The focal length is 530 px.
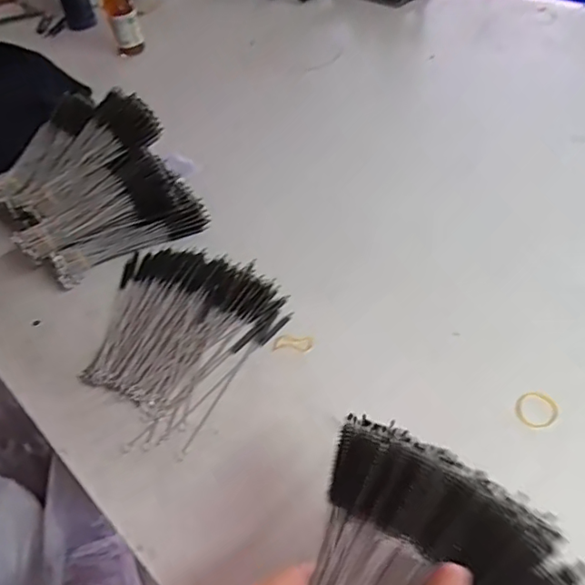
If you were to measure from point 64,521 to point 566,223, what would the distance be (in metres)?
0.798

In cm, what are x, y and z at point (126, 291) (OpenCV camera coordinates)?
(-20.4, -0.2, 65.8)

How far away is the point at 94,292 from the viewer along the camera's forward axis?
0.684 m

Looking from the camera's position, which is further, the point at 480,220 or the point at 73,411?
the point at 480,220

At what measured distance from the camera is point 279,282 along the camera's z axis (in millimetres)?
626

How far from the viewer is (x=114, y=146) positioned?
0.684 metres

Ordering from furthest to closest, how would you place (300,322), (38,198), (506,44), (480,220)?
(506,44), (480,220), (38,198), (300,322)

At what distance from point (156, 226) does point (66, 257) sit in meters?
0.118

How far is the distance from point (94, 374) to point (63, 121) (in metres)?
0.383

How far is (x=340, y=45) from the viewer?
1.179 metres

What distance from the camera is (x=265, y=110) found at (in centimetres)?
107.5

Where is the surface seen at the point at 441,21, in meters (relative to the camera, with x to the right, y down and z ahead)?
(0.308, -0.562, 1.107)

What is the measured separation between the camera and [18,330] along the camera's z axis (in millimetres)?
659

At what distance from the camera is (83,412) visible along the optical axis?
1.833 ft

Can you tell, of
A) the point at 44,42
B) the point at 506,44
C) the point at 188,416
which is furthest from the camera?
the point at 44,42

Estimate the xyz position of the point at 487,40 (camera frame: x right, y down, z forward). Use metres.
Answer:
(0.363, -0.470, 0.994)

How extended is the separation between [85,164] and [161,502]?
43.1 centimetres

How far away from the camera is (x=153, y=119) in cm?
68.5

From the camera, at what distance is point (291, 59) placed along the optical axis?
1.133 meters

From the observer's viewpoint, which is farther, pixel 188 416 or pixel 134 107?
pixel 134 107

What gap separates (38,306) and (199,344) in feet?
0.792

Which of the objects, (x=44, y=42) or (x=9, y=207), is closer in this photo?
(x=9, y=207)

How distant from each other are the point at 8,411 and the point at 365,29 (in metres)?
1.039
